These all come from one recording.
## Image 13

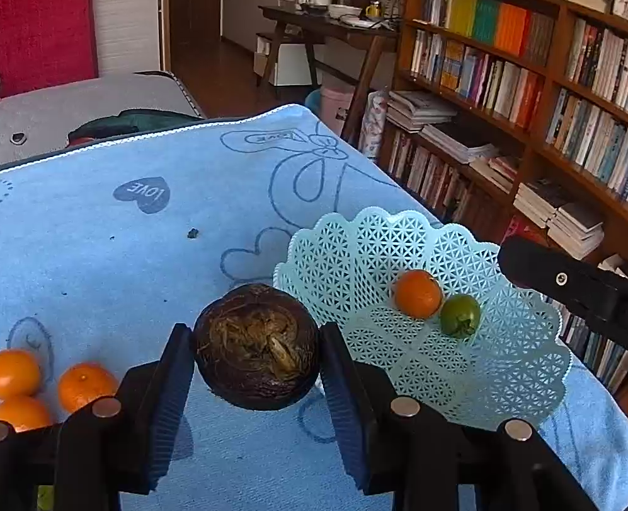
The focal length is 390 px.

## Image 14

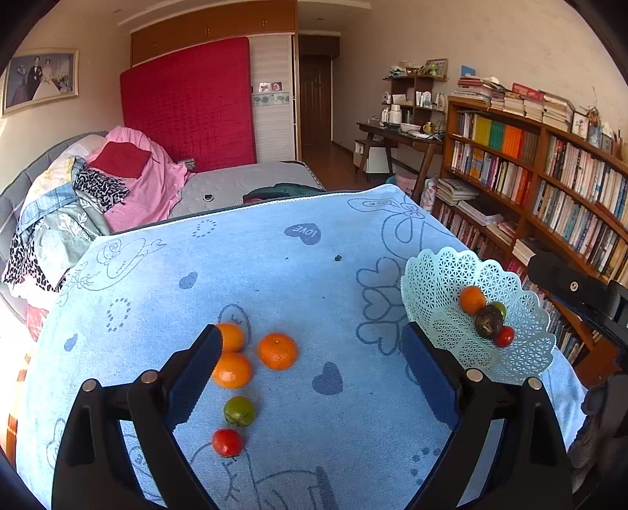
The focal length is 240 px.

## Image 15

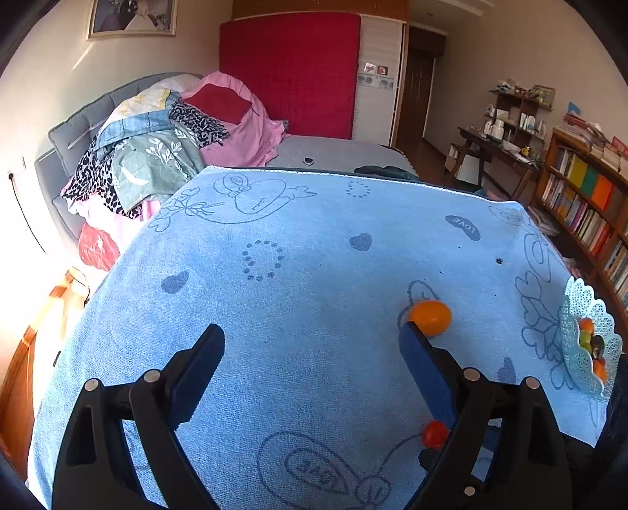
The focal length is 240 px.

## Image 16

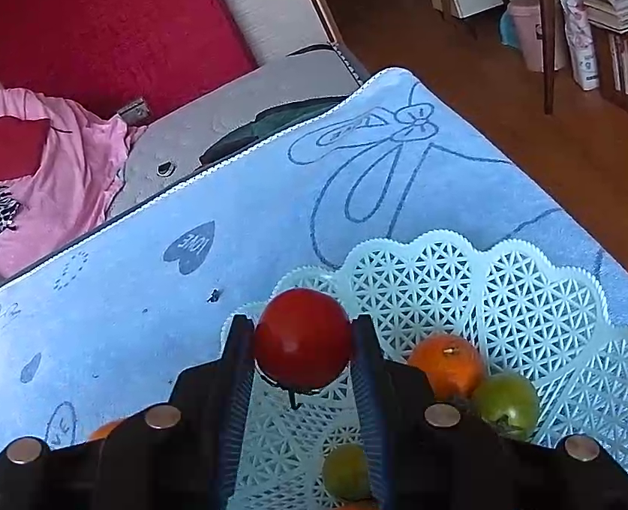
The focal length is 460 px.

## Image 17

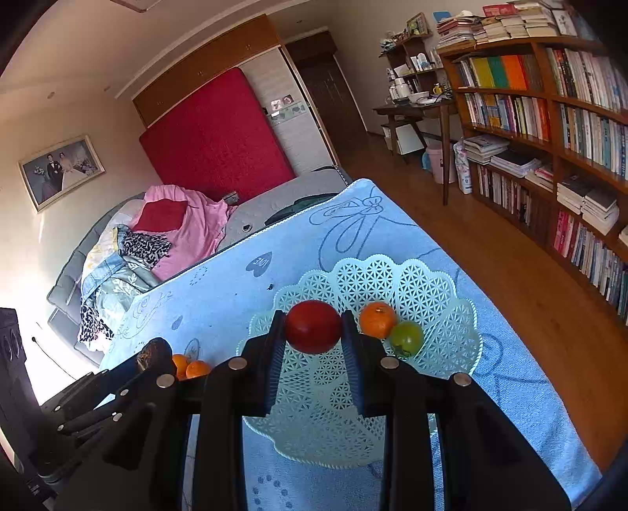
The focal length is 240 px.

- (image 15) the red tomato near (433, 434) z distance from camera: 12.8 cm
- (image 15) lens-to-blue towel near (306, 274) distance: 26.5 cm
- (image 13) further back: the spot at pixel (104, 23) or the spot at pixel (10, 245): the spot at pixel (104, 23)
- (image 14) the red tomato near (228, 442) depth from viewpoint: 14.9 cm
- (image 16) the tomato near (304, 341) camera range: 11.7 cm
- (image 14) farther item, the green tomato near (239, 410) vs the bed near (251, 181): the bed
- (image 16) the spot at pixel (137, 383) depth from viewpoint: 33.5 cm
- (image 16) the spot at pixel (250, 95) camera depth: 189.5 cm
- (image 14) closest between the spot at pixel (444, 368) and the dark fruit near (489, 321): the spot at pixel (444, 368)
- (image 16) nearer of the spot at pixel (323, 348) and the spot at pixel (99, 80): the spot at pixel (323, 348)
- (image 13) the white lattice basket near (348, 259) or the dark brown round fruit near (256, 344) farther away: the white lattice basket
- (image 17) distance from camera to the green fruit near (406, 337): 19.3 cm
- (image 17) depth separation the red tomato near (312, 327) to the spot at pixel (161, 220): 152.3 cm
